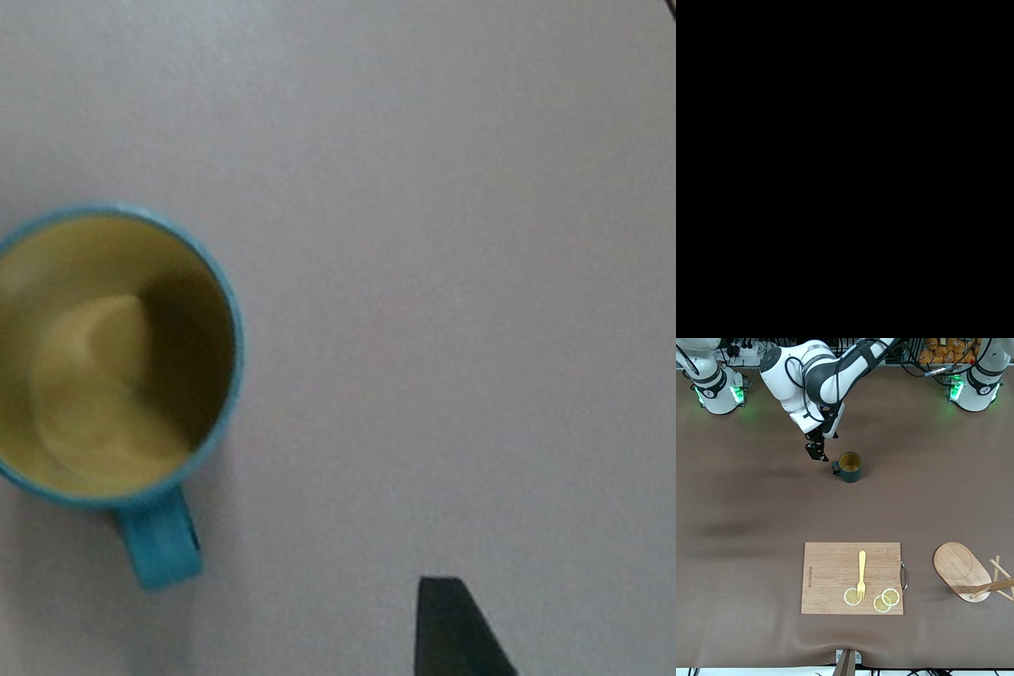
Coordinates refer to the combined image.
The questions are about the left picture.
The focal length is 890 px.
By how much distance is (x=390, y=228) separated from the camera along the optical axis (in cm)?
35.2

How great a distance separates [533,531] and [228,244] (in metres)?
0.156

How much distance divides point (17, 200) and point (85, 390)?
81 millimetres

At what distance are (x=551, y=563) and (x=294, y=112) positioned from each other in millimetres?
197

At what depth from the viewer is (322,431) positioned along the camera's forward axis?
334 millimetres

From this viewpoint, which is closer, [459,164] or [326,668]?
[326,668]

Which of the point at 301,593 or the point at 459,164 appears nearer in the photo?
the point at 301,593

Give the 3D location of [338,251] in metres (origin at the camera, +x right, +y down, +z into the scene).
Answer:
(-0.001, -0.034, 0.347)

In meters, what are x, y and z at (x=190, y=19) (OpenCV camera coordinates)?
(-0.061, -0.133, 0.355)

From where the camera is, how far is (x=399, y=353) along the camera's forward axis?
0.344 meters

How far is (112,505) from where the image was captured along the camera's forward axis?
22.6cm

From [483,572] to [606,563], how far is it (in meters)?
0.046

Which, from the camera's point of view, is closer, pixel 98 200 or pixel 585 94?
pixel 98 200

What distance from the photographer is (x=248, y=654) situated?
31.6cm

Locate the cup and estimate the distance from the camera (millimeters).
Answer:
(94,353), 321 millimeters

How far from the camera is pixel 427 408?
1.120 ft

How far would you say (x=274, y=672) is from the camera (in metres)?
0.316

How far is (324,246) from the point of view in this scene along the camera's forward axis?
1.138ft
